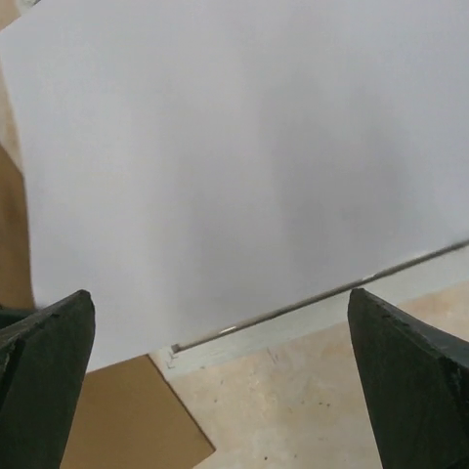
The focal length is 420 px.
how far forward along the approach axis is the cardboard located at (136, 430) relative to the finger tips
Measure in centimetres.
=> ~3.0 centimetres.
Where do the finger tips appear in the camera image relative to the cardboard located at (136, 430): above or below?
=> Above.
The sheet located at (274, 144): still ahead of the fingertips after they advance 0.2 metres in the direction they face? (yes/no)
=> No.
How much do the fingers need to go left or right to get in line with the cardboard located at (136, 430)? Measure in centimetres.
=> 8.2 centimetres left.
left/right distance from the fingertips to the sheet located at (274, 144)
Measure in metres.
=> 0.033 metres right.
